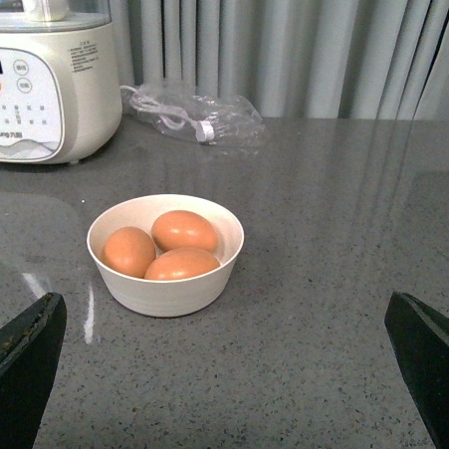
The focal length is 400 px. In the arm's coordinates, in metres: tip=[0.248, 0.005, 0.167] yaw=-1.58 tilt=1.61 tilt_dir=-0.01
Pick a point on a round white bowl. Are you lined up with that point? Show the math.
Round white bowl: at (166, 292)
Going straight down, the gripper lands: below the picture
Gap right in the picture ~ -0.024 m
Gap up in the picture ~ 0.131 m
Picture right, in the arm's axes = (cos(yaw), sin(yaw)) = (cos(-1.58), sin(-1.58)) = (-0.009, -1.000)
Picture up, in the arm's axes = (-sin(yaw), cos(yaw)) = (1.000, -0.009)
Move = gap right * picture right + gap up * picture up = -0.024 * (-0.009, -1.000) + 0.131 * (1.000, -0.009) = (0.131, 0.023) m
Target = tip + move = (0.248, 0.005) + (0.131, 0.023) = (0.379, 0.028) m
Distance to move = sqrt(0.131**2 + 0.023**2) = 0.133 m
Lined up (within 0.02 m)? 0.133 >= 0.02, so no
